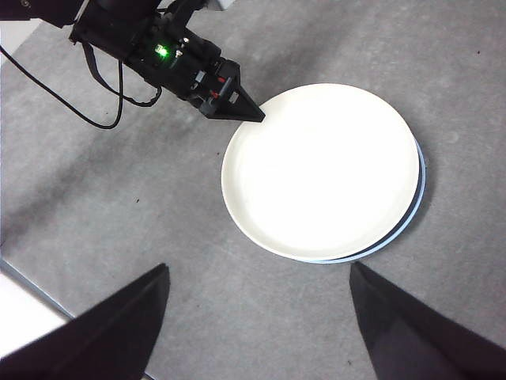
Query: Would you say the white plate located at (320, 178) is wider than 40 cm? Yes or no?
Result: No.
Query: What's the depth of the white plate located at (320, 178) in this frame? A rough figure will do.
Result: From the viewpoint of this photo, the white plate located at (320, 178) is 0.40 m away.
